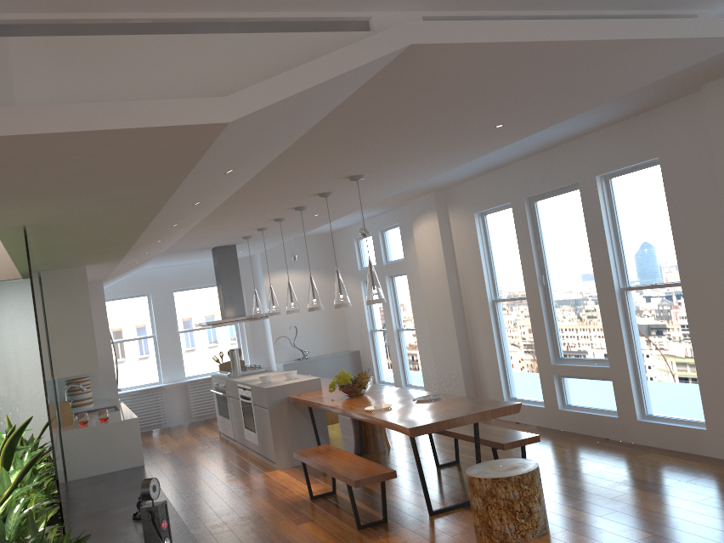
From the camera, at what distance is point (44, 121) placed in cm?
231

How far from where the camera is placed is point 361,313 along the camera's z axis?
39.3 feet

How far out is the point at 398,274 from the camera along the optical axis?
420 inches

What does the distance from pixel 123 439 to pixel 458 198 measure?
14.8 feet

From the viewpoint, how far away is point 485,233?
8525 millimetres

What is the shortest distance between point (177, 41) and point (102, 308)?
724cm

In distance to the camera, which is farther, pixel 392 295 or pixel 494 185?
pixel 392 295

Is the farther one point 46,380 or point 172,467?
point 172,467

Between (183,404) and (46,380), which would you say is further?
(183,404)

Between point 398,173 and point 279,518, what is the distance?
2852mm

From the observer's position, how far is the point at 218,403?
10.0 meters

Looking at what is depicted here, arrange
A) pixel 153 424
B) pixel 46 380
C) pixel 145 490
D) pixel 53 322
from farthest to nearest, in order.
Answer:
1. pixel 153 424
2. pixel 53 322
3. pixel 46 380
4. pixel 145 490

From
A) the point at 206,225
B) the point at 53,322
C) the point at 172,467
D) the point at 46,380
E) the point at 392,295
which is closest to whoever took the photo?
the point at 46,380

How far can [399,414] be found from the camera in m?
5.62

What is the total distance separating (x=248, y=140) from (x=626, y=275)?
14.4 feet

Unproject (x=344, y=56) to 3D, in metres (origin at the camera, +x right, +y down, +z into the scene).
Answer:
(-0.06, -0.78, 2.71)

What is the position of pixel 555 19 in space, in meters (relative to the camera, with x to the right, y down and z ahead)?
(0.79, -1.03, 3.08)

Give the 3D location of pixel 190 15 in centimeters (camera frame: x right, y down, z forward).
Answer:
(-61, -91, 265)

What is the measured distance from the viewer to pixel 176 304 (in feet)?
40.3

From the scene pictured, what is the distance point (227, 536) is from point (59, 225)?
271cm

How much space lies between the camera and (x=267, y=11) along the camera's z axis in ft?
9.03

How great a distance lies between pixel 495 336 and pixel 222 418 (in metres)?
3.85

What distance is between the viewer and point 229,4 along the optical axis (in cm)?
263
